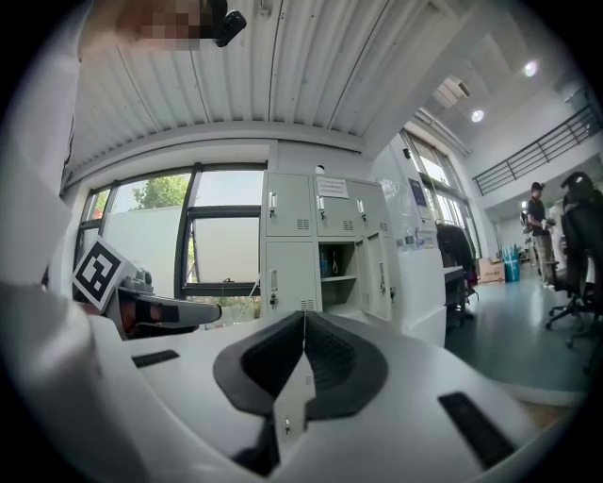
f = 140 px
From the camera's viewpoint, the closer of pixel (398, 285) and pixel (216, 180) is pixel (398, 285).
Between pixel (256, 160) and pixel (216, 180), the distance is 57.8 cm.
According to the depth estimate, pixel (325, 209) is 86.5 cm from the camera.
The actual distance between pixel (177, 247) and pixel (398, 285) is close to 198.5 cm.
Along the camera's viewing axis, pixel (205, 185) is 152.2 cm out.
